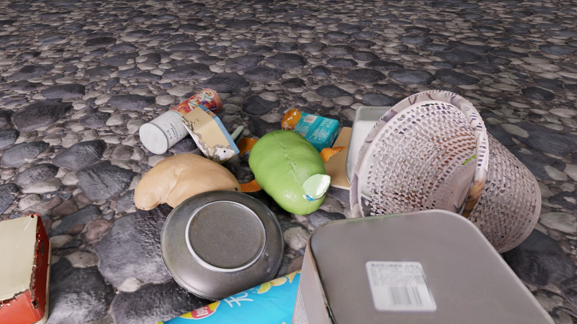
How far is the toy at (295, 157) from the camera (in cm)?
75.3
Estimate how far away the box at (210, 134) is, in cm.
81.7
